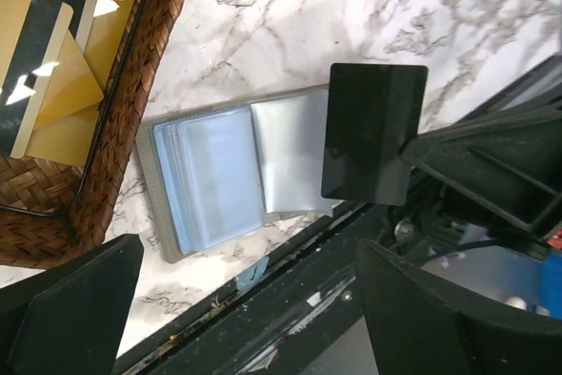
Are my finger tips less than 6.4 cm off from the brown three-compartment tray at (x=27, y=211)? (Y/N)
N

